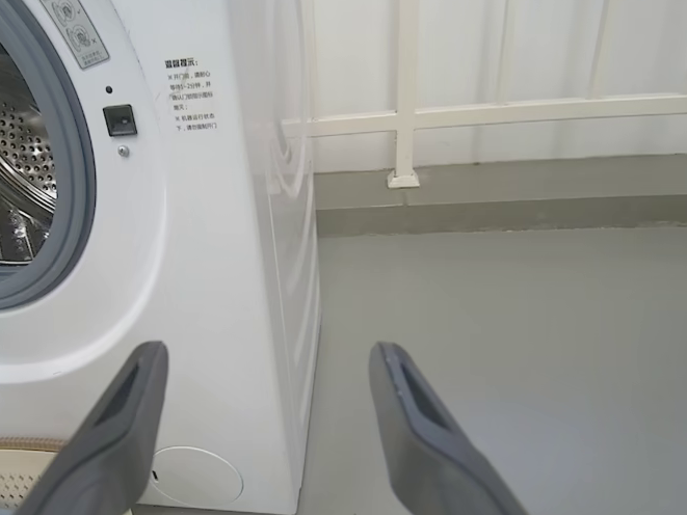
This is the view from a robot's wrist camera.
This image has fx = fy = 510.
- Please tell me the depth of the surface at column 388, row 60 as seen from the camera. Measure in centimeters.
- 113.8 centimeters
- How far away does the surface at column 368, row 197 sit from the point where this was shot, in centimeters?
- 117.5 centimeters
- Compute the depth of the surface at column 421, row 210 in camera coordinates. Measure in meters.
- 1.150 meters
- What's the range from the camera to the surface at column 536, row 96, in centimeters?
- 118.2 centimeters
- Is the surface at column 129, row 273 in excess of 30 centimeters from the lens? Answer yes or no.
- Yes
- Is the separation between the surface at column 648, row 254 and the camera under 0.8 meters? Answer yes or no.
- No
